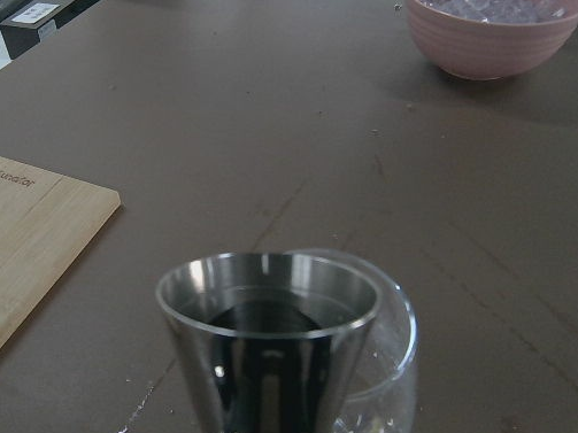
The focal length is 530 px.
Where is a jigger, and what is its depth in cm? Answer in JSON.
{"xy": [260, 309], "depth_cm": 17.7}
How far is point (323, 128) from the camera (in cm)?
58.9
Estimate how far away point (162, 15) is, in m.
0.834
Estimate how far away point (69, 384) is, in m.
0.381
